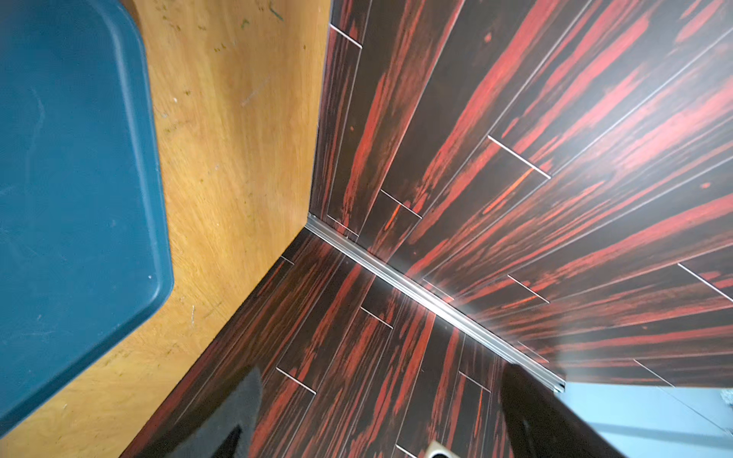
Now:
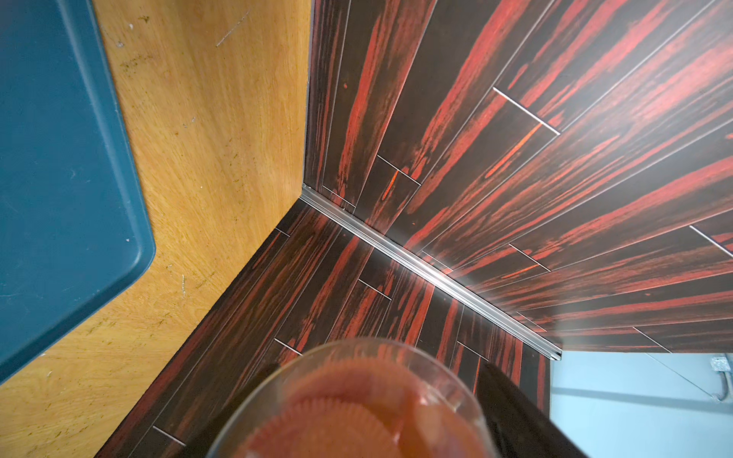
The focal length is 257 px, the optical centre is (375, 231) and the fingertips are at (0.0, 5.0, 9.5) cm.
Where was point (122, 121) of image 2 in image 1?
[160, 177]
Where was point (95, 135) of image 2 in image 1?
[135, 189]
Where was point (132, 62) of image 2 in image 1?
[172, 127]
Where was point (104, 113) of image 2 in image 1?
[146, 171]
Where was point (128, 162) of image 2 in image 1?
[159, 209]
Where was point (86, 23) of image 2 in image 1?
[143, 105]
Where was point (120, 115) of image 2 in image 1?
[159, 172]
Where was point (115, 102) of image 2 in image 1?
[156, 163]
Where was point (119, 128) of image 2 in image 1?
[157, 182]
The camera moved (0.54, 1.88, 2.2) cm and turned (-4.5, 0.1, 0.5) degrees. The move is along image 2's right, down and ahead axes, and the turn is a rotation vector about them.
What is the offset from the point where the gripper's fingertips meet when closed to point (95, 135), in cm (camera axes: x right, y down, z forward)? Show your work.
Same point in image 1: (135, 189)
Lens distortion: small
Without the rotation = (135, 189) rotated by (4.5, -0.1, -0.5) degrees = (130, 170)
Shift in x = 130 − 95 = 35 px
Pixels from centre = 130 − 375 = -245 px
Depth = (focal length × move right − pixels from centre × move ahead) ÷ shift = (257 × 0.54 − (-245) × 2.2) ÷ 35 = (138.78 − (-539)) ÷ 35 = 677.78 ÷ 35 = 19.4 cm
Right of the camera ≈ -21.2 cm
Down from the camera ≈ -6.8 cm
From the fingertips = (right, down, depth) − fingertips = (-21.2, -6.8, 19.4) − (0.0, 5.0, 9.5) = (-21.2, -11.8, 9.9) cm
Would closing now pinch that exact spot? no
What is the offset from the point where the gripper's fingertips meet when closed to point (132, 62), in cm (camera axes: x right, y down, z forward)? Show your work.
Same point in image 1: (172, 127)
Lens distortion: small
Without the rotation = (172, 127) rotated by (4.5, -0.1, -0.5) degrees = (163, 104)
Shift in y = 104 − 62 = 42 px
Pixels from centre = 104 − 231 = -127 px
Depth = (focal length × move down − pixels from centre × move ahead) ÷ shift = (257 × 1.88 − (-127) × 2.2) ÷ 42 = (483.16 − (-279.4)) ÷ 42 = 762.56 ÷ 42 = 18.2 cm
Right of the camera ≈ -17.2 cm
Down from the camera ≈ -11.3 cm
From the fingertips = (right, down, depth) − fingertips = (-17.2, -11.3, 18.2) − (0.0, 5.0, 9.5) = (-17.2, -16.3, 8.7) cm
Would closing now pinch that exact spot? no
